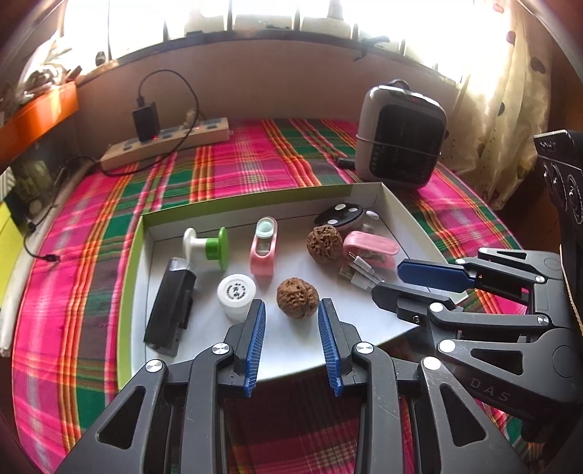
Point to a white round cap.
Answer: [237, 295]
How far does the surface at [296, 313] sit from the surface at [443, 239] (inches)? Leave out the unit.
Answer: 7.9
Locate the black oval gadget with one point.
Answer: [338, 215]
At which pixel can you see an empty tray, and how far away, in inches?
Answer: Not in this picture.
At what distance from the camera does the walnut at pixel [296, 297] appear (inches)? Leave out the unit.
Answer: 5.5
